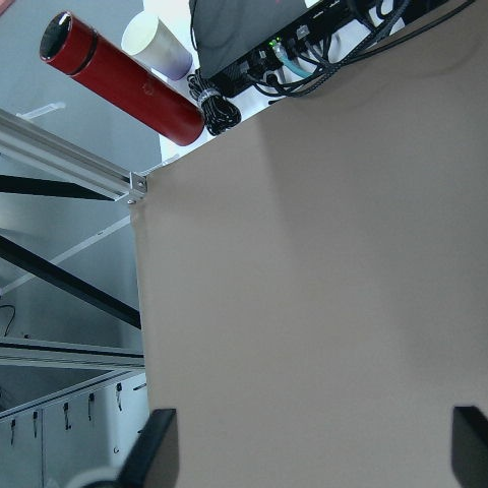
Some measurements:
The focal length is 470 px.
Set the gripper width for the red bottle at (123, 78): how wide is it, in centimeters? Close to 6.0 centimeters.
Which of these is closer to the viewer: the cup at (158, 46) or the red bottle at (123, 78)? The red bottle is closer.
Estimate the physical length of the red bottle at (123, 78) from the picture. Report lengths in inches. Somewhere around 9.0 inches.
